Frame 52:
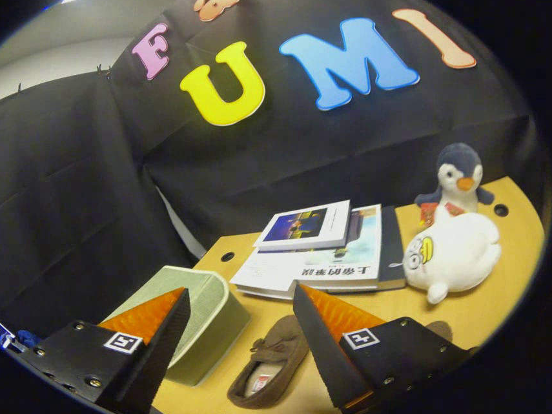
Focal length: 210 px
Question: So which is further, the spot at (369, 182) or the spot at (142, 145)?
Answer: the spot at (142, 145)

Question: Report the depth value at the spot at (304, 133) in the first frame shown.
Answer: approximately 0.622 meters

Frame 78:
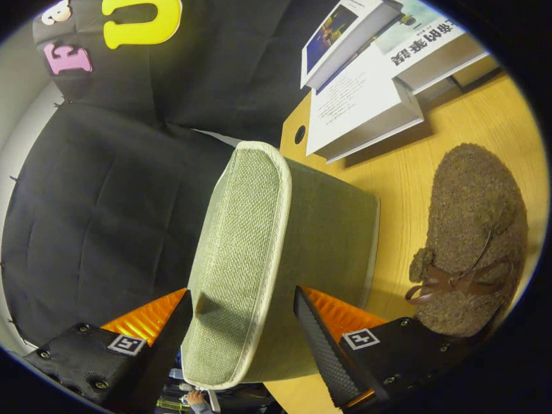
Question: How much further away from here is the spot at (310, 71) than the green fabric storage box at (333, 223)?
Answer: approximately 0.067 meters

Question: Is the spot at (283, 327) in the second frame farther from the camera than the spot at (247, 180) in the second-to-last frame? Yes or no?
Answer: no

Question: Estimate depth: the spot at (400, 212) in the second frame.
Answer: approximately 0.200 meters

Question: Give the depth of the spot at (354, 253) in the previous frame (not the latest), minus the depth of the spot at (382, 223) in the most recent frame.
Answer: 0.162 meters

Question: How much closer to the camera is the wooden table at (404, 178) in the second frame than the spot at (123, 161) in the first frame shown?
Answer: 0.661 meters

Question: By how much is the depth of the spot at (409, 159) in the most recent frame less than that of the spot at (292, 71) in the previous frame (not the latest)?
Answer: 0.320 meters

